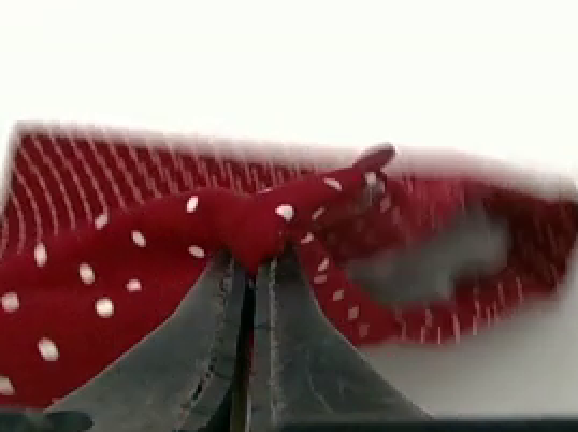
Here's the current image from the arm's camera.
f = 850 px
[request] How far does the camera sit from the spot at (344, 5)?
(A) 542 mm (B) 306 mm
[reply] A
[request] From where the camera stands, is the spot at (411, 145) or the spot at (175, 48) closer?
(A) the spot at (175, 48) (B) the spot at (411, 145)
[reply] B
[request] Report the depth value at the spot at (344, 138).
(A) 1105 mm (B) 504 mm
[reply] B
